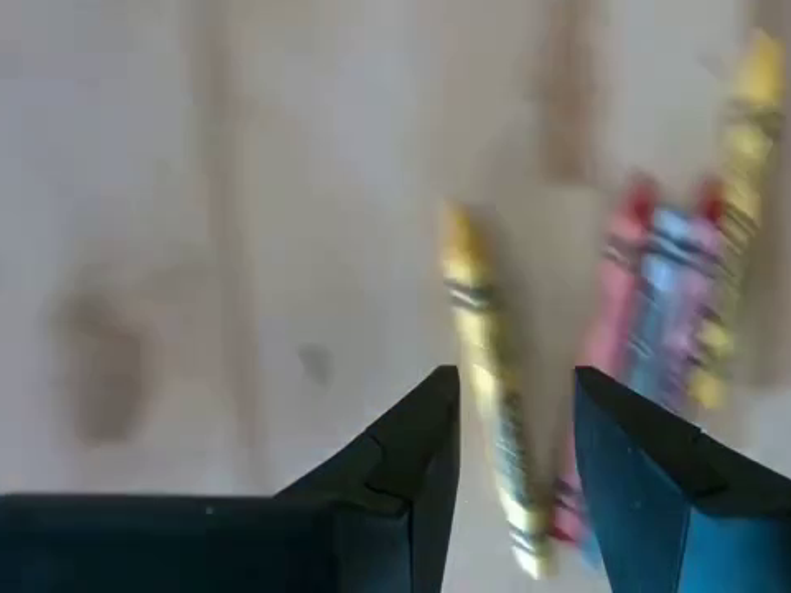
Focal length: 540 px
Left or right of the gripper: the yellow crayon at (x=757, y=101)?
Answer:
right
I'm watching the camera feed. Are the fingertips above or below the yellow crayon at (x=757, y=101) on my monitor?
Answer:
below
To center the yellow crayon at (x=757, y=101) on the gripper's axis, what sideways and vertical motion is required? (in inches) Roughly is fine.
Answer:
2 inches to the right / 2 inches up
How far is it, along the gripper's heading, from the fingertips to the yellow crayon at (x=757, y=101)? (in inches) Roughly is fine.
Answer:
about 2 inches
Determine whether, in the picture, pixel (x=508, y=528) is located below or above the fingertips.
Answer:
below
